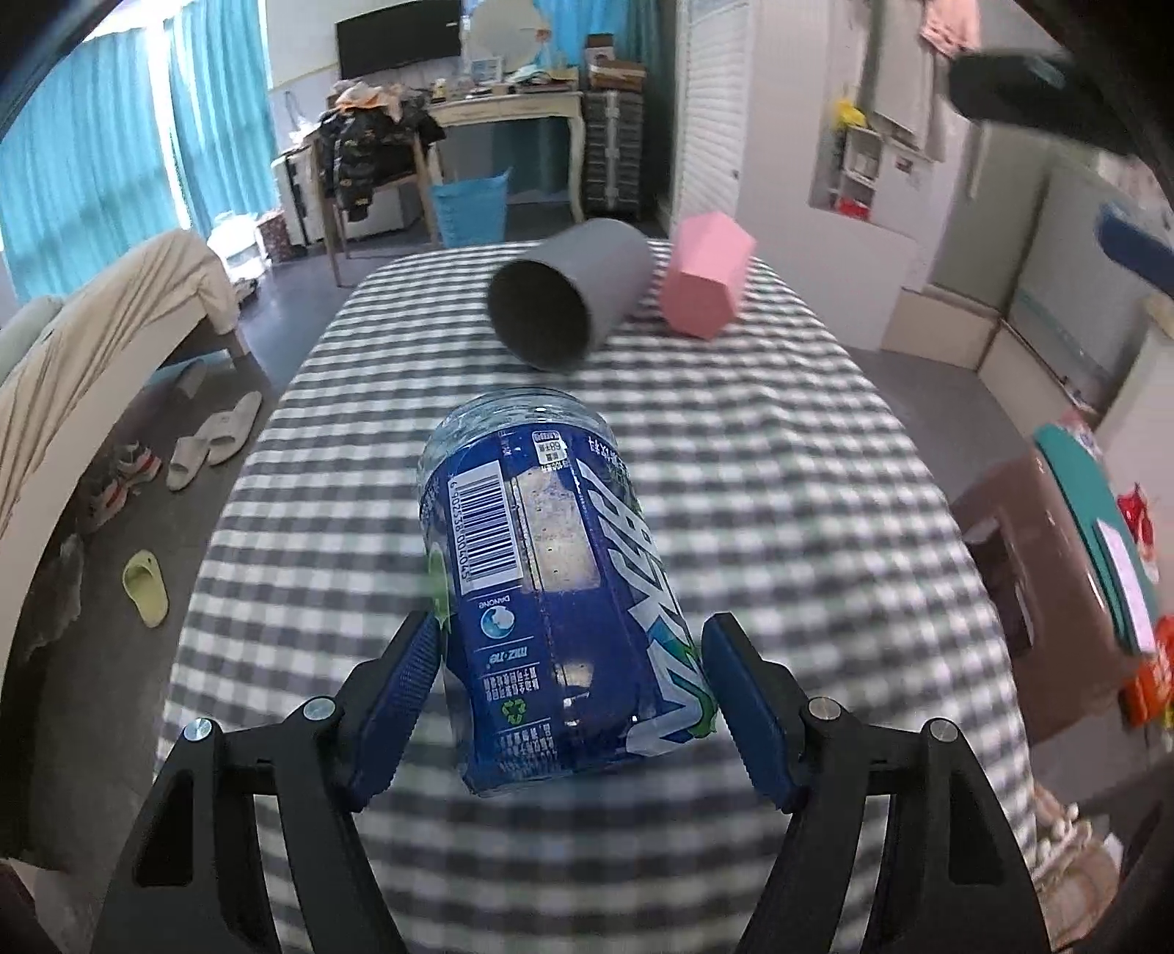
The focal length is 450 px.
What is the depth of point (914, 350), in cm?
119.5
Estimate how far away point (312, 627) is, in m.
0.154
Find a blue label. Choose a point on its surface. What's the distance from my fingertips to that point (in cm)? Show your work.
Where the fingertips would meet: at (569, 619), depth ≈ 13.1 cm
Blue label: at (558, 602), depth ≈ 9.4 cm
Forward = object depth − fingertip depth = 9.4 − 13.1 = -3.7 cm
Right of the fingertips ≈ -0.2 cm
Down from the fingertips ≈ -1.4 cm
Total distance = √(forward² + right² + down²) = √((-3.7)² + (-0.2)² + (-1.4)²) = 4.0 cm
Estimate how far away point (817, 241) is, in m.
0.943
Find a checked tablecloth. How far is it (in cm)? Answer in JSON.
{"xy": [808, 478], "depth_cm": 19.2}
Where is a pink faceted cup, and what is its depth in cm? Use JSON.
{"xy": [705, 276], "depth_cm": 23.7}
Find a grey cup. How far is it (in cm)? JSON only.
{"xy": [566, 305], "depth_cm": 27.1}
